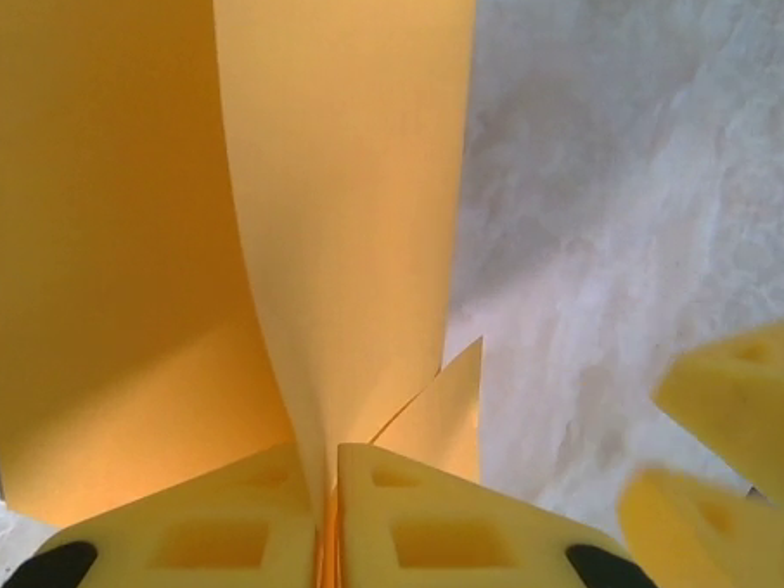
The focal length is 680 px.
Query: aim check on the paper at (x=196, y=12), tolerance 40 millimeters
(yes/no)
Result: no
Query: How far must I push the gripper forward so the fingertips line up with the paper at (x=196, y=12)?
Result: 35 millimeters
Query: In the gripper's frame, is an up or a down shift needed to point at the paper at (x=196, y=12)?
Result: up
